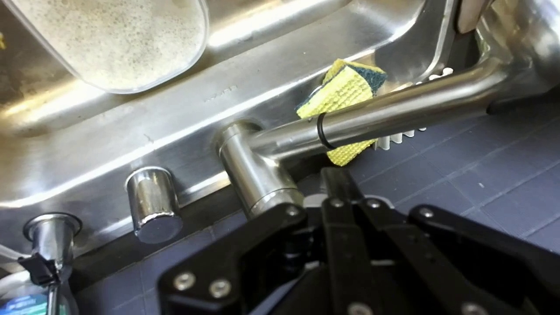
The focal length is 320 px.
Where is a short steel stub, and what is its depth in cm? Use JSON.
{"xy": [153, 201], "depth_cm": 29.3}
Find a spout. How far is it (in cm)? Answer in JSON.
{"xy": [407, 109], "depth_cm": 20.3}
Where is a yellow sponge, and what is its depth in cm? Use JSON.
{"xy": [343, 92], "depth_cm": 30.8}
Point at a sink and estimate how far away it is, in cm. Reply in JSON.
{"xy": [263, 90], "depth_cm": 33.5}
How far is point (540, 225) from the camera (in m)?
0.340
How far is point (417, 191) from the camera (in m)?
0.398
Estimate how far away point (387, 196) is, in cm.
40.2
